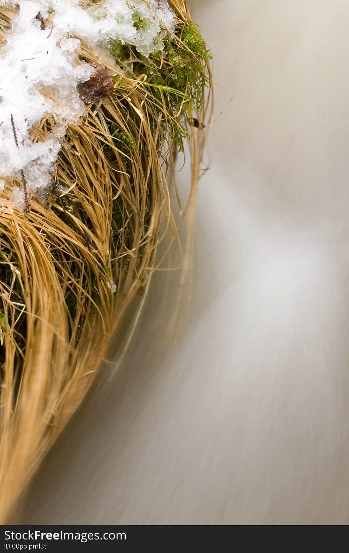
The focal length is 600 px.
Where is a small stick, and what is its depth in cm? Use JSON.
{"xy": [22, 172], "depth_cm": 57.7}
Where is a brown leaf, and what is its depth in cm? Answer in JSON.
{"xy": [96, 87], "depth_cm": 59.8}
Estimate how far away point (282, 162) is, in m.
0.88
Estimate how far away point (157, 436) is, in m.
0.75
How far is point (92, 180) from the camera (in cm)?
60.1
